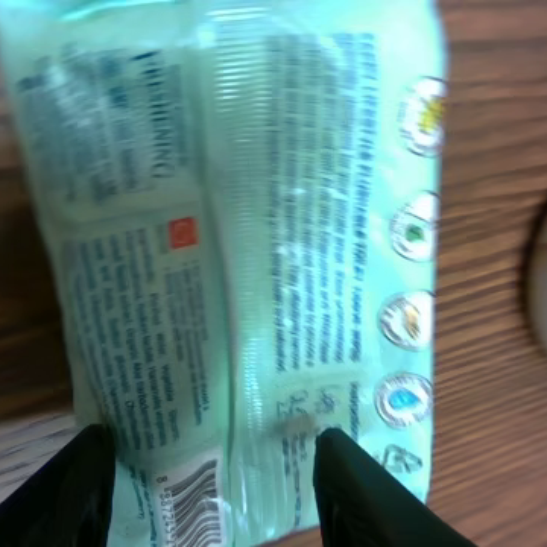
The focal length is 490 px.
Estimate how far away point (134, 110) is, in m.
0.089
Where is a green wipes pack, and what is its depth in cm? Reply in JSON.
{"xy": [231, 119], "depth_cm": 9.3}
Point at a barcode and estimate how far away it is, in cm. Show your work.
Position in the image: (195, 503)
Edge pixels: (170, 506), (217, 502)
Size in pixels = √((217 - 170)² + (506 - 502)²) = 47 px
Physical size ≈ 1.0 cm
Distance from the camera = focal length · physical size / size in pixels = 490 · 1.0 / 47 = 10.4 cm
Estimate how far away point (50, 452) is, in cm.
10.8
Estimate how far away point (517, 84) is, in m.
0.123
